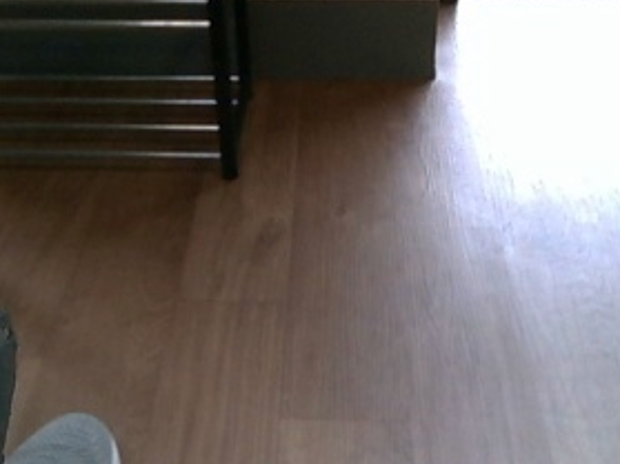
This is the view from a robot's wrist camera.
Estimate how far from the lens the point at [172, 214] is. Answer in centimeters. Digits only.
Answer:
95.3
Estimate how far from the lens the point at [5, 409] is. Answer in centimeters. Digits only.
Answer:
9.9
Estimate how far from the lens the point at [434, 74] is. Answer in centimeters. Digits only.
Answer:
121.0
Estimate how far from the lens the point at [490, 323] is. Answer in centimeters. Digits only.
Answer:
81.5
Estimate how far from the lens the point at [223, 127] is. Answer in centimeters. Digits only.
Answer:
100.5
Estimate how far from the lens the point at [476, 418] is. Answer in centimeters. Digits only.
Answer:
73.2
